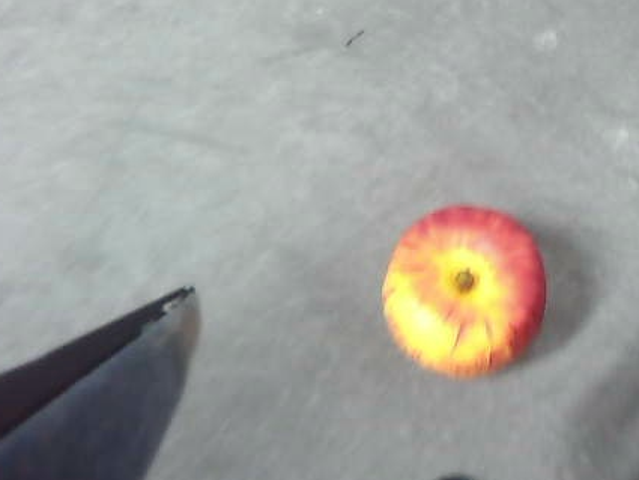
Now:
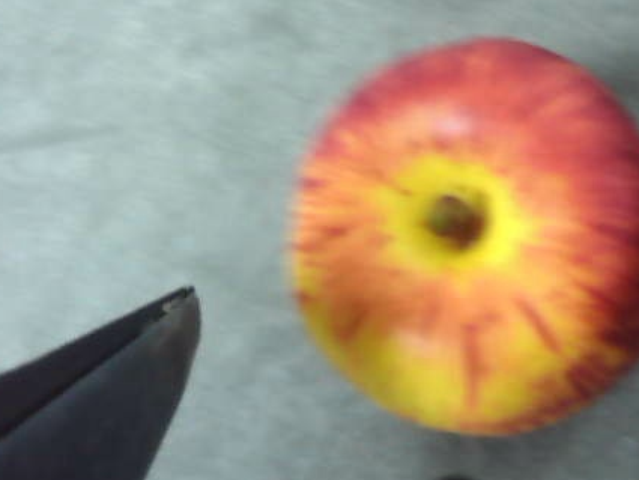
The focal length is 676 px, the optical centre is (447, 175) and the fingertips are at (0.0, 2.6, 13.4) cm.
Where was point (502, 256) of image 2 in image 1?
[481, 300]
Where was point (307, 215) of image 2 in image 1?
[406, 259]
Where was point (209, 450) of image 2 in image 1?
[264, 353]
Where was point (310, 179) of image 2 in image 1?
[410, 243]
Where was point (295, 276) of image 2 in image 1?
[392, 281]
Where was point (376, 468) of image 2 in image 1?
[360, 384]
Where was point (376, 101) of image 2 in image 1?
[448, 219]
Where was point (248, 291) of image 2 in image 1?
[310, 274]
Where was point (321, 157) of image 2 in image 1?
[417, 235]
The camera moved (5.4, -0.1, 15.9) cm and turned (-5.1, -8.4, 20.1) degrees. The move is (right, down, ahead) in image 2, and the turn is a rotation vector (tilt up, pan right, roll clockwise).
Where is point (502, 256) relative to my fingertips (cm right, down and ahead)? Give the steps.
In image 1: (481, 300)
Lens distortion: small
Without the rotation = (481, 300) rotated by (5.1, 8.4, -20.1) degrees = (610, 205)
Parallax in x = 610 - 502 = 108 px
Pixels from centre = 610 - 447 = 163 px
Depth = (focal length * move right - pixels from centre * move ahead) / parallax = (676 * 5.4 - 163 * 15.9) / 108 = (3650.4 - 2591.7) / 108 = 1058.7 / 108 = 9.8 cm
Right of the camera = (x - centre x) * depth / focal length = (502 - 447) * 9.8 / 676 = 0.8 cm
Down from the camera = (y - centre y) * depth / focal length = (256 - 175) * 9.8 / 676 = 1.2 cm
From the fingertips = (right, down, depth) - fingertips = (0.8, 1.2, 9.8) - (0.0, 2.6, 13.4) = (0.8, -1.4, -3.6) cm
Between the fingers? no
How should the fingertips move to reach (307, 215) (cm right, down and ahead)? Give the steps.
In image 1: (406, 259)
Lens distortion: small
Without the rotation = (406, 259) rotated by (5.1, 8.4, -20.1) degrees = (524, 191)
Parallax in x = 524 - 307 = 217 px
Pixels from centre = 524 - 447 = 77 px
Depth = (focal length * move right - pixels from centre * move ahead) / parallax = (676 * 5.4 - 77 * 15.9) / 217 = (3650.4 - 1224.3) / 217 = 2426.1 / 217 = 11.2 cm
Right of the camera = (x - centre x) * depth / focal length = (307 - 447) * 11.2 / 676 = -2.3 cm
Down from the camera = (y - centre y) * depth / focal length = (215 - 175) * 11.2 / 676 = 0.7 cm
From the fingertips = (right, down, depth) - fingertips = (-2.3, 0.7, 11.2) - (0.0, 2.6, 13.4) = (-2.3, -1.9, -2.2) cm
Between the fingers? no
